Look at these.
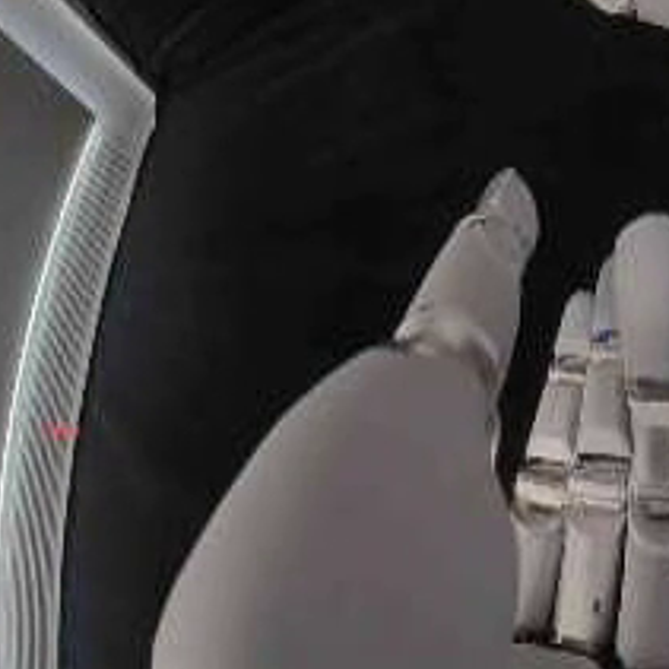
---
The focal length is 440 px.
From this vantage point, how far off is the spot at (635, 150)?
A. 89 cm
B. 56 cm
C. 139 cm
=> B.
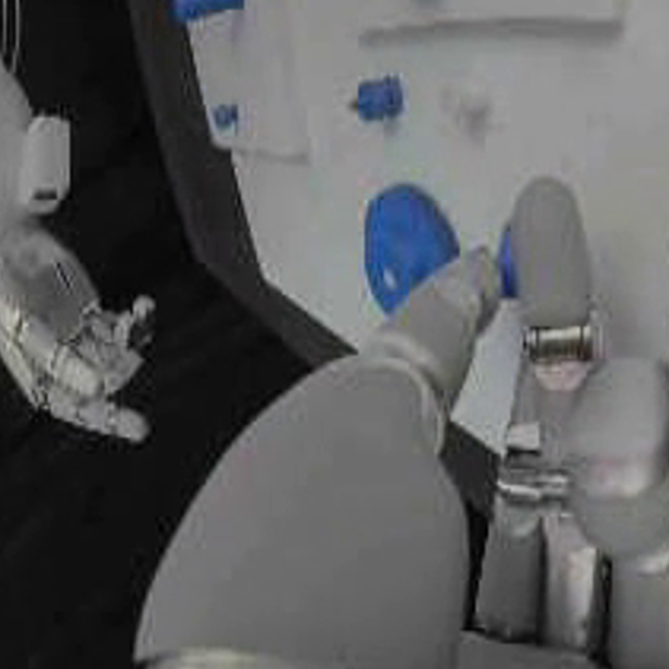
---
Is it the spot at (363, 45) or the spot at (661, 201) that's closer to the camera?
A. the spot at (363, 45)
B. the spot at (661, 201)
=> B.
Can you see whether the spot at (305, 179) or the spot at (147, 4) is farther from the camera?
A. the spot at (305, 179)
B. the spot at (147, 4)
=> B.
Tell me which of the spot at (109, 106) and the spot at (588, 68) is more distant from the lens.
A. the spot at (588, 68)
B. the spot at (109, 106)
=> B.
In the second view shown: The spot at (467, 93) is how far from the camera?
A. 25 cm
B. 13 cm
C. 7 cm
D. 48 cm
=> B.
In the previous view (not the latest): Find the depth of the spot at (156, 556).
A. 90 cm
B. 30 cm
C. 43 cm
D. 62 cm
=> A.
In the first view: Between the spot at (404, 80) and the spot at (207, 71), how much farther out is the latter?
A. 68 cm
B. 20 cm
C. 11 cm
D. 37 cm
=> A.
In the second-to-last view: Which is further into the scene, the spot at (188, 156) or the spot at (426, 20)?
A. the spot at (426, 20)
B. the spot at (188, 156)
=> B.
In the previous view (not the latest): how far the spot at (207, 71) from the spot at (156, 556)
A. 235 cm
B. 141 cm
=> B.
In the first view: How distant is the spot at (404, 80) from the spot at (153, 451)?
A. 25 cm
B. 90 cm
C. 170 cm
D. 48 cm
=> B.
